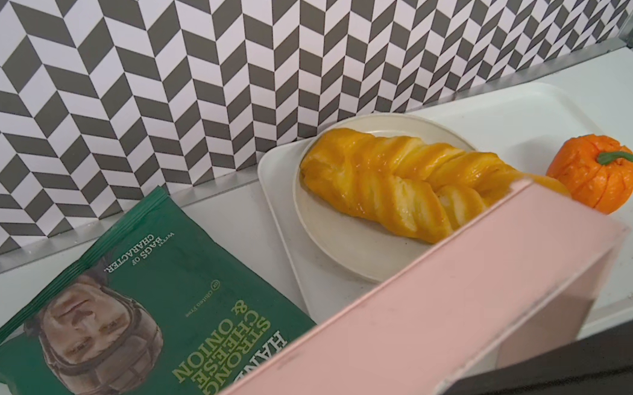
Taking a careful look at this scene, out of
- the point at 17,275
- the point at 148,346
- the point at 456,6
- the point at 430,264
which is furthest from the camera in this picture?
the point at 456,6

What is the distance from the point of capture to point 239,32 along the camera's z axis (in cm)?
34.3

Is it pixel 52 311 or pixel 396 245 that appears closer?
pixel 52 311

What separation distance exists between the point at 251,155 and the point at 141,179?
0.12 metres

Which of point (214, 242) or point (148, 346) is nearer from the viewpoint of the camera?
point (148, 346)

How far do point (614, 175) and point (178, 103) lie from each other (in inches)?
15.33

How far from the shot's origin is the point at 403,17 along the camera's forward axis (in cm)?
41.7

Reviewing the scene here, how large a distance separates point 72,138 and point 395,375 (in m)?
0.34

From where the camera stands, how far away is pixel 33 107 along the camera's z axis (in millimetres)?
298

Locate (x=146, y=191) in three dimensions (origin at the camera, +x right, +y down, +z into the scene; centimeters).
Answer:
(-17.2, -0.4, 40.0)

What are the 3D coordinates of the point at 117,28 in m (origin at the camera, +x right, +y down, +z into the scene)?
(-0.144, -0.112, 0.295)

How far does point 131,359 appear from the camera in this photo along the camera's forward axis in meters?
0.29

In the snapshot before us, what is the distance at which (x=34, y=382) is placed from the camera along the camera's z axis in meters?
0.27

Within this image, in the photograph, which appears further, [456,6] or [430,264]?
[456,6]

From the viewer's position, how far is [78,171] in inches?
13.74

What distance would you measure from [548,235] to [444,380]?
0.05m

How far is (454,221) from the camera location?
353mm

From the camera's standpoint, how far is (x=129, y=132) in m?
0.35

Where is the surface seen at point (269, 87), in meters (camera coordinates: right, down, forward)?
(-0.044, -0.094, 0.392)

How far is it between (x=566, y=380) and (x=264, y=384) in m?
0.07

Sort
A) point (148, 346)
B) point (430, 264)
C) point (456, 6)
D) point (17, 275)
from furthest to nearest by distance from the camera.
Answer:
point (456, 6), point (17, 275), point (148, 346), point (430, 264)

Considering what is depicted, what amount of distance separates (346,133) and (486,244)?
306mm

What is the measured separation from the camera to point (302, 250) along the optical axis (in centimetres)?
38.0
